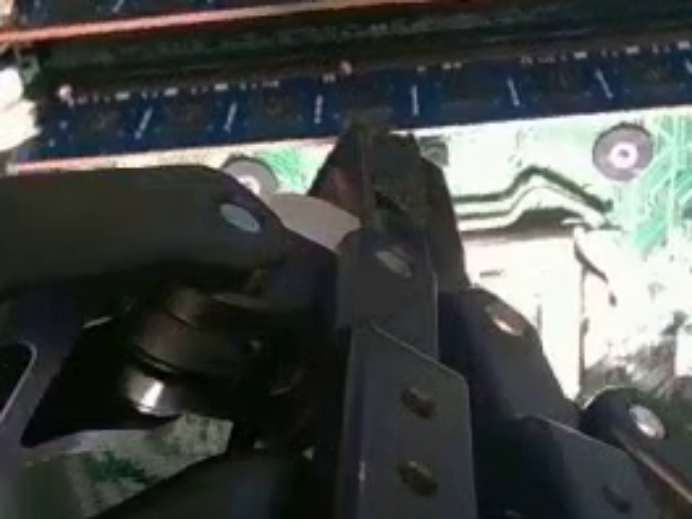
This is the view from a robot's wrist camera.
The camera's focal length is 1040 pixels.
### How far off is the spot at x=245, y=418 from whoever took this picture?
11.0 centimeters

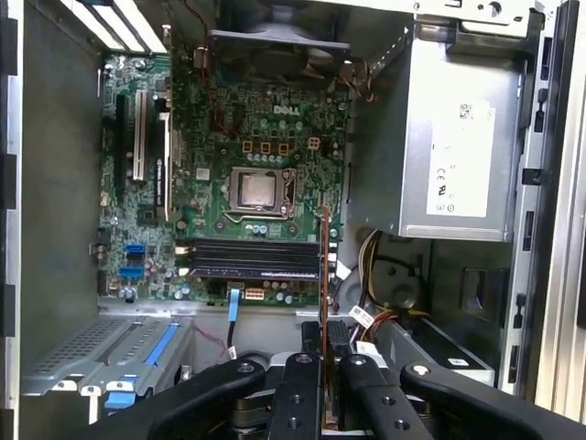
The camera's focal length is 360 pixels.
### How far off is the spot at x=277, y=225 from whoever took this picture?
37.8 centimeters

